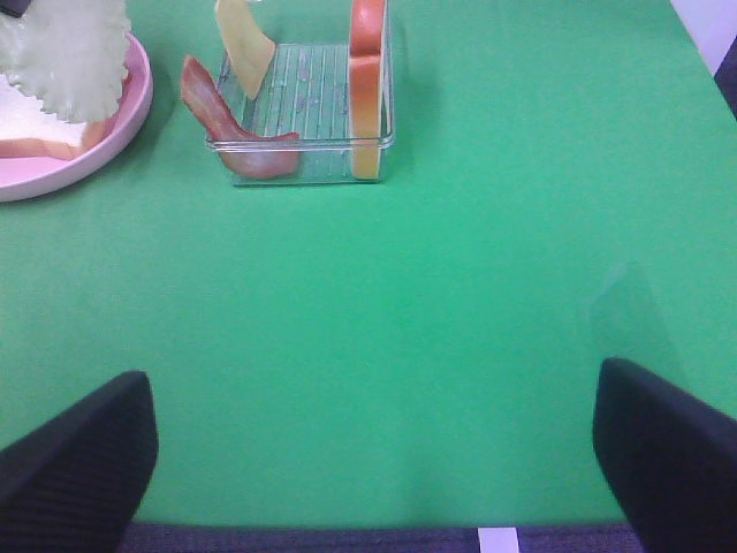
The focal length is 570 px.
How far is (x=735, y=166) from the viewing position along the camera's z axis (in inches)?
17.05

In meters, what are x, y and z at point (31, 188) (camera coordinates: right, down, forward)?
(-0.241, -0.048, 0.416)

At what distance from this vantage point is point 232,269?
398 millimetres

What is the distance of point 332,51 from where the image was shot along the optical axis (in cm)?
52.4

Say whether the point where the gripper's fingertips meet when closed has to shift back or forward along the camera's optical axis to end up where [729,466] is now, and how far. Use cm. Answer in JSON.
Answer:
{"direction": "back", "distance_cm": 3.9}

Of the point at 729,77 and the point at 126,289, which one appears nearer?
the point at 126,289

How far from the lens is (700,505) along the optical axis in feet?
0.288

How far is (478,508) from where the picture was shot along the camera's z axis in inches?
12.06

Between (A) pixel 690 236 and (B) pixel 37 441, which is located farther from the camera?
(A) pixel 690 236

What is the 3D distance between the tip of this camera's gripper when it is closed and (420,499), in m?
0.216

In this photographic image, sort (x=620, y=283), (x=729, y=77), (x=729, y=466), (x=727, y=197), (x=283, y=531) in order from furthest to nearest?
(x=729, y=77)
(x=727, y=197)
(x=620, y=283)
(x=283, y=531)
(x=729, y=466)

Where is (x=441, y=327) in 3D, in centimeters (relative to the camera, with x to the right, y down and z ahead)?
(4.6, 4.6, 36.6)

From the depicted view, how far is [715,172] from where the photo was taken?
1.411 ft

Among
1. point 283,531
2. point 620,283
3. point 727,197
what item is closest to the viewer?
point 283,531

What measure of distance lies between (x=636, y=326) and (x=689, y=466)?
0.296 m

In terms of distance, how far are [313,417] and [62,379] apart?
158 millimetres

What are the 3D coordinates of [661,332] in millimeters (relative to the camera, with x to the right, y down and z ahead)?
(181, 47, 359)

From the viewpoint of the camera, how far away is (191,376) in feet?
1.163

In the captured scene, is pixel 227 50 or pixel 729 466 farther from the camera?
pixel 227 50

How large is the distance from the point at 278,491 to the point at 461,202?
0.231 metres

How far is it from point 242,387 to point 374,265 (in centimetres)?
11.8

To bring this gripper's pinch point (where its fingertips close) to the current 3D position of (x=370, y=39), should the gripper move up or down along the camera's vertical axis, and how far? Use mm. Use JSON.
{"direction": "up", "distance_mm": 162}

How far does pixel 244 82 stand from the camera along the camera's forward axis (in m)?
0.474

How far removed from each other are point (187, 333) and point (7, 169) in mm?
211

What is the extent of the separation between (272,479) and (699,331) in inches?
10.67

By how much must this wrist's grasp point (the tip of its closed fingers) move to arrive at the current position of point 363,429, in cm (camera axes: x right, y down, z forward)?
(-0.3, 6.8, 21.2)

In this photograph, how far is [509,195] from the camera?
1.395ft
